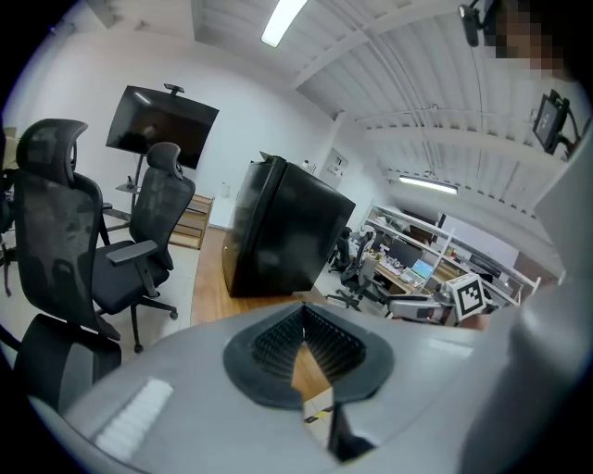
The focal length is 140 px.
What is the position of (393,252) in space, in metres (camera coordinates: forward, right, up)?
(2.369, 1.817, -0.324)

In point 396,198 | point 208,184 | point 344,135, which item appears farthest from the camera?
point 396,198

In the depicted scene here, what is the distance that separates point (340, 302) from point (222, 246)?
1.888m

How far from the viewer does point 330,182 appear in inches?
89.11

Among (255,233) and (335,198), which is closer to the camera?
(255,233)

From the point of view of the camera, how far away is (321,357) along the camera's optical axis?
0.277ft

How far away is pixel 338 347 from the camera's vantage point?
0.070 m

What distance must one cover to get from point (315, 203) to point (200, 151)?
4.988 feet

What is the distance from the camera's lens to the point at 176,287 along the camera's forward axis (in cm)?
100.9

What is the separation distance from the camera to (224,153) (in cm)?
153.0

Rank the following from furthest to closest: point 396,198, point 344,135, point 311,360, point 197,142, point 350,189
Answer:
point 396,198 → point 350,189 → point 344,135 → point 197,142 → point 311,360

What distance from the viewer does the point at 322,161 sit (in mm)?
2059

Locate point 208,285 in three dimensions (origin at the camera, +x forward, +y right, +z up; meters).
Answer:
(0.441, -0.323, -0.183)

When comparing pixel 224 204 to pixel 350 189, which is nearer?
pixel 224 204

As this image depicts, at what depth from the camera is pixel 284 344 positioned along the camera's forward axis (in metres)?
0.083

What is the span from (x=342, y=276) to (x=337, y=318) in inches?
74.21

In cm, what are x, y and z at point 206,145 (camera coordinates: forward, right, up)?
(138.5, -115.2, 112.4)

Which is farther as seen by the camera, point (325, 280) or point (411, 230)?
point (411, 230)

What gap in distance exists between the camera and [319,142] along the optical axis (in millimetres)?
2024

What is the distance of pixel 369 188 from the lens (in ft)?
9.744

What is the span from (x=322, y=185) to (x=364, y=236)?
1.444 meters

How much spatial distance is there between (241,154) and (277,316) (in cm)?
205.7

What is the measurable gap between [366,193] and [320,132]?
5.660ft
